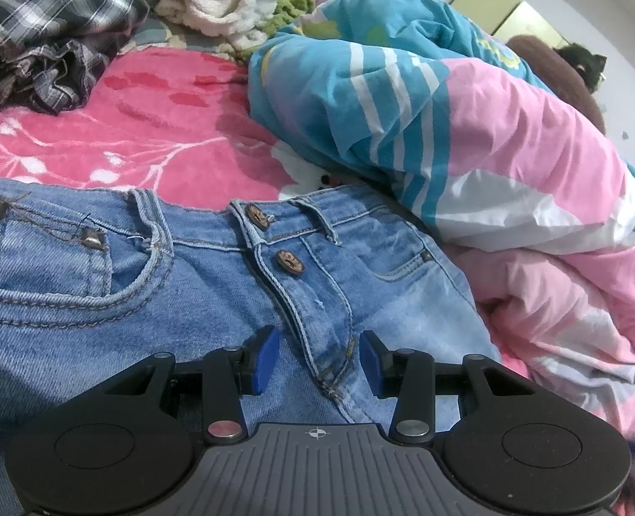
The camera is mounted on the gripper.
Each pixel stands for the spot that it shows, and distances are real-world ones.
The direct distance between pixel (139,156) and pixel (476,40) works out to 47.4 centimeters.
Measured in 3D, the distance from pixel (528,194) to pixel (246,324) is 25.5 centimeters.
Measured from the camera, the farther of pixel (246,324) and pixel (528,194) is pixel (528,194).
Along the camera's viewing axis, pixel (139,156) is 18.4 centimeters out.
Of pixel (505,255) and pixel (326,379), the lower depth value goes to pixel (326,379).
